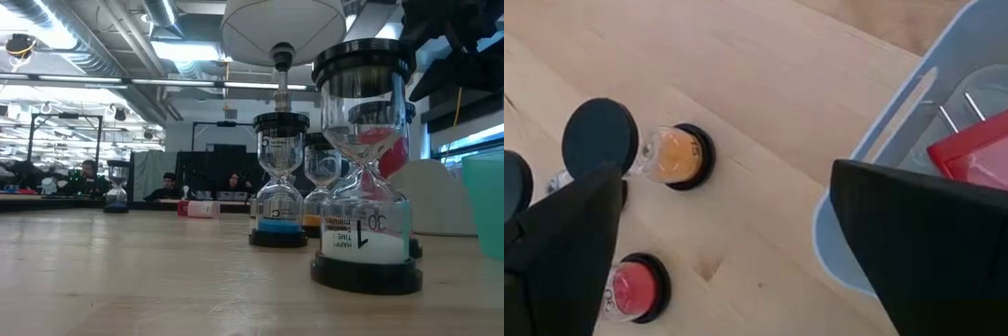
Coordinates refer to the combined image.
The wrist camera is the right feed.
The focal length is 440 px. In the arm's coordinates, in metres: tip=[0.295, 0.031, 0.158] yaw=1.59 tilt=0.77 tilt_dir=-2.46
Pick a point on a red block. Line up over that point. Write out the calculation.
Red block: pixel (1007, 155)
Spot straight below the gripper: (863, 195)
Gap right in the image ≈ 0.068 m
Gap up in the image ≈ 0.017 m
Image right, in the arm's axes = (cos(yaw), sin(yaw)) = (cos(1.59), sin(1.59)) = (-0.019, 1.000)
Image up, in the arm's axes = (-sin(yaw), cos(yaw)) = (-1.000, -0.019)
Move = gap right · image right + gap up · image up = 0.068 · (-0.019, 1.000) + 0.017 · (-1.000, -0.019) = (-0.018, 0.068) m
New position = tip + move = (0.295, 0.031) + (-0.018, 0.068) = (0.277, 0.099) m
Length of the move = √((-0.018)² + 0.068²) = 0.070 m
Lined up before moving (within 0.02 m)? 0.070 ≥ 0.02, so no
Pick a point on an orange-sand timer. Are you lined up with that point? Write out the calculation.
Orange-sand timer: pixel (672, 152)
Spot straight below the gripper: (863, 195)
Gap right in the image ≈ -0.104 m
Gap up in the image ≈ 0.027 m
Image right, in the arm's axes = (cos(yaw), sin(yaw)) = (cos(1.59), sin(1.59)) = (-0.019, 1.000)
Image up, in the arm's axes = (-sin(yaw), cos(yaw)) = (-1.000, -0.019)
Move = gap right · image right + gap up · image up = -0.104 · (-0.019, 1.000) + 0.027 · (-1.000, -0.019) = (-0.025, -0.105) m
New position = tip + move = (0.295, 0.031) + (-0.025, -0.105) = (0.270, -0.074) m
Length of the move = √((-0.025)² + (-0.105)²) = 0.108 m
Lined up (within 0.02 m)? 0.108 ≥ 0.02, so no
